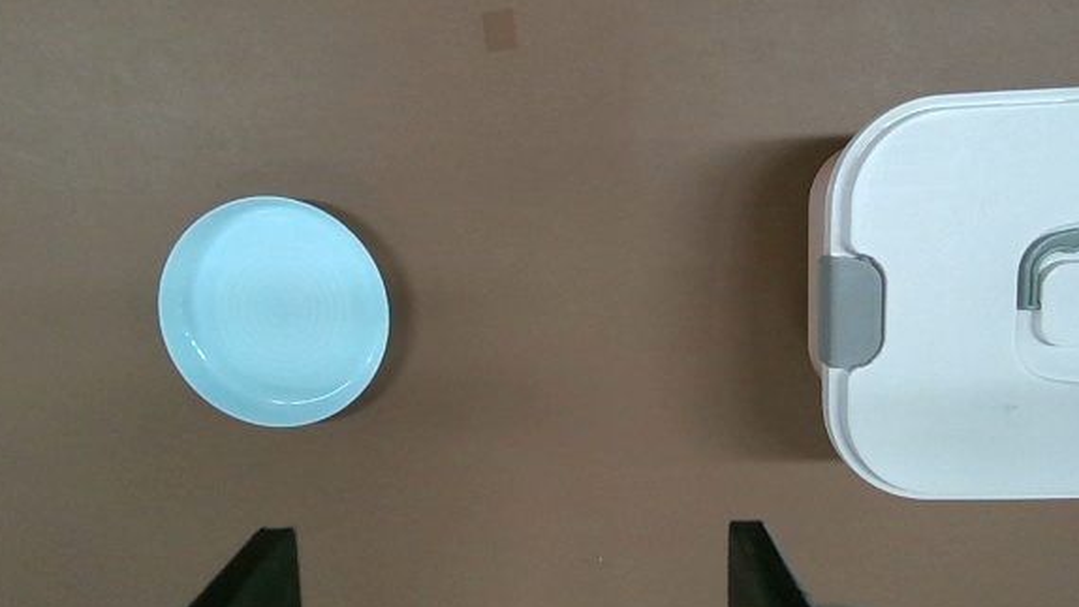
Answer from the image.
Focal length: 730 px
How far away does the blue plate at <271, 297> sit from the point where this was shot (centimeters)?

58.5 cm

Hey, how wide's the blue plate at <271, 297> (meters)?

0.186 m

